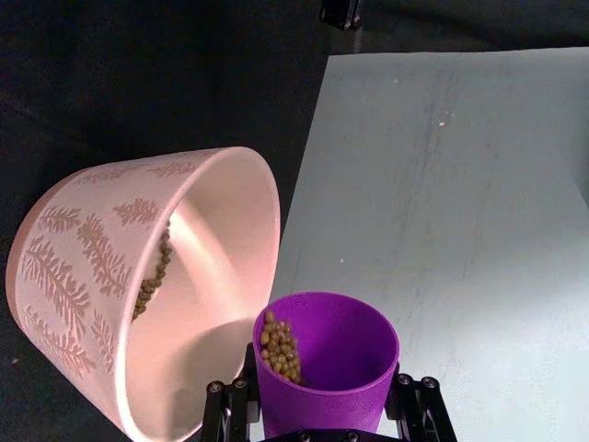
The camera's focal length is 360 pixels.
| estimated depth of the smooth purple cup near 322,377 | 16 centimeters |
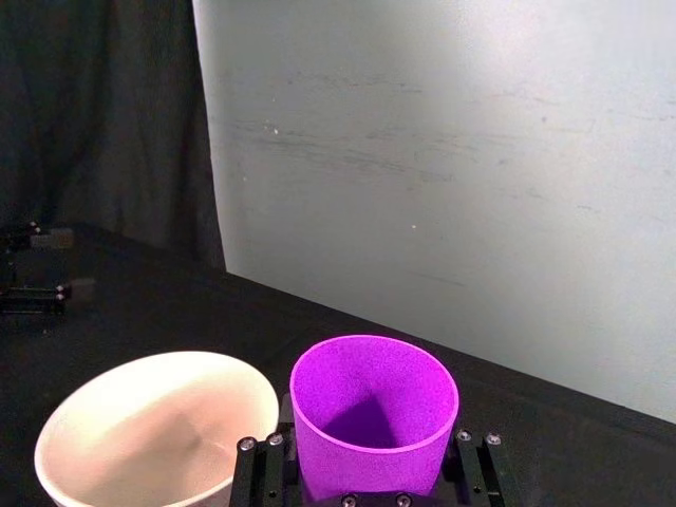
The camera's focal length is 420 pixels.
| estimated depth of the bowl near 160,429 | 31 centimeters |
